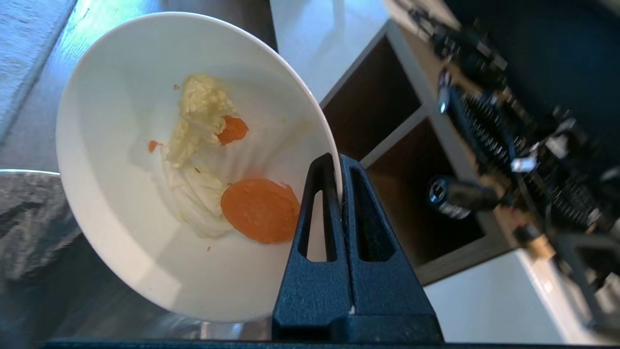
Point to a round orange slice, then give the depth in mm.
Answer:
[259,209], 153 mm

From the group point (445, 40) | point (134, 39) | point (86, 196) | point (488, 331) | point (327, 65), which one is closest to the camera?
point (134, 39)

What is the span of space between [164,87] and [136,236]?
0.071 meters

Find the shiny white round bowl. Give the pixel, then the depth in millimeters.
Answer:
(126, 116), 142 millimeters

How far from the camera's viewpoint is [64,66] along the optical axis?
2.000 ft

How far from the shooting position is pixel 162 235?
0.152 meters

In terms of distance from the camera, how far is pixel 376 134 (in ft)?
2.170

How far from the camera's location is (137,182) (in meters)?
0.150

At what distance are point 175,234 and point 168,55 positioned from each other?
3.33 inches

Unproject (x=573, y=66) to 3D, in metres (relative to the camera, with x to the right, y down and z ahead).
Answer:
(0.537, -0.227, 0.631)

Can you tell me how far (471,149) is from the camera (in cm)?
32.9

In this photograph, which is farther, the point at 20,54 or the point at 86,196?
the point at 20,54

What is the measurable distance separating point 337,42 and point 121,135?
1.911 feet

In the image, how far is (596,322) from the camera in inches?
9.95

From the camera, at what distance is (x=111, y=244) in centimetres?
13.9

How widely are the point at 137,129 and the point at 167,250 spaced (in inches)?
2.36

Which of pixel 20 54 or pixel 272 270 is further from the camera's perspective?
pixel 20 54

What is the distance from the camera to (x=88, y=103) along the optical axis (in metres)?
0.129

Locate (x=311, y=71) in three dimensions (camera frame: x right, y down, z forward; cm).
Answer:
(-0.1, -24.9, 73.4)
